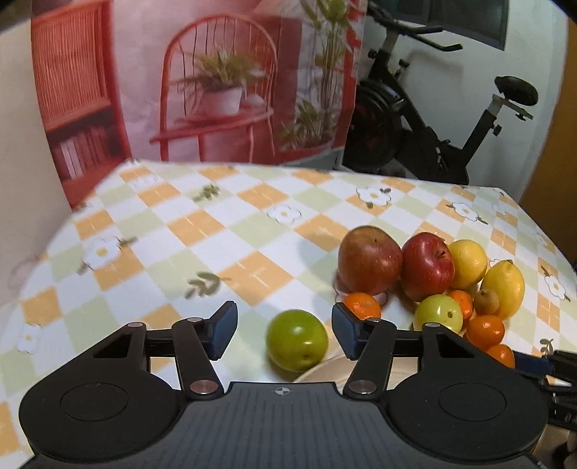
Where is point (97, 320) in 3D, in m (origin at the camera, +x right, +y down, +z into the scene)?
(-0.175, 0.072, 0.204)

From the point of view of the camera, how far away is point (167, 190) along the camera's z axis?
1.233ft

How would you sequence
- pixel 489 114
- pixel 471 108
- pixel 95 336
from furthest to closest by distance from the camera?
pixel 471 108 → pixel 489 114 → pixel 95 336

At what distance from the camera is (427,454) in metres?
0.034

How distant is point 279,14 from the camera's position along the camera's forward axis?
63.8 cm

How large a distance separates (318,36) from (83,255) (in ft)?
3.346

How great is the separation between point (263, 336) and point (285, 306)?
0.037m

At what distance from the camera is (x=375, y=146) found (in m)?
1.253

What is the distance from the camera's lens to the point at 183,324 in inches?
3.90

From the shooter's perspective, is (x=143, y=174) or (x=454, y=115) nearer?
(x=143, y=174)

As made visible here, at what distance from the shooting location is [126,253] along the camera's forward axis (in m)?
0.272

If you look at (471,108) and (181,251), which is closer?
(181,251)

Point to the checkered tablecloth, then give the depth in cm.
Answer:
(216, 234), 30.7 cm

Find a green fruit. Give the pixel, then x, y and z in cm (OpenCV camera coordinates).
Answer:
[296,340], at (0.9, 6.4, 17.2)

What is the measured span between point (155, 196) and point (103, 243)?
0.111 meters

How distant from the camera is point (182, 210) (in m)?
0.338

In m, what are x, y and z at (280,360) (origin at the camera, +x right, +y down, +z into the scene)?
(-0.002, 0.081, 0.175)

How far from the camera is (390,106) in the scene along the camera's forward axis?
3.508 ft

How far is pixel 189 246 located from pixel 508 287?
343 mm
